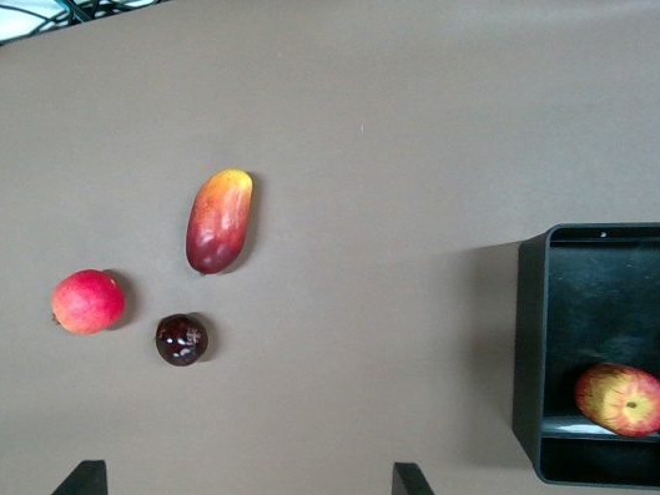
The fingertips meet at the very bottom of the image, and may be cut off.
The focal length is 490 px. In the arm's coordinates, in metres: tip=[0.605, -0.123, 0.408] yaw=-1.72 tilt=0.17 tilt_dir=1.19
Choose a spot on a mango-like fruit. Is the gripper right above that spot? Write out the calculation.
Mango-like fruit: pixel (221, 206)
Spot straight below the gripper: (329, 339)
Gap right in the image ≈ -0.111 m
Gap up in the image ≈ 0.151 m
Image right, in the arm's axes = (cos(yaw), sin(yaw)) = (cos(-1.72), sin(-1.72)) = (-0.149, -0.989)
Image up, in the arm's axes = (-sin(yaw), cos(yaw)) = (0.989, -0.149)
Move = gap right * image right + gap up * image up = -0.111 * (-0.149, -0.989) + 0.151 * (0.989, -0.149) = (0.166, 0.087) m
New position = tip + move = (0.605, -0.123) + (0.166, 0.087) = (0.771, -0.036) m
Length of the move = sqrt(0.166^2 + 0.087^2) = 0.187 m
Lined up (within 0.02 m)? 0.187 >= 0.02, so no
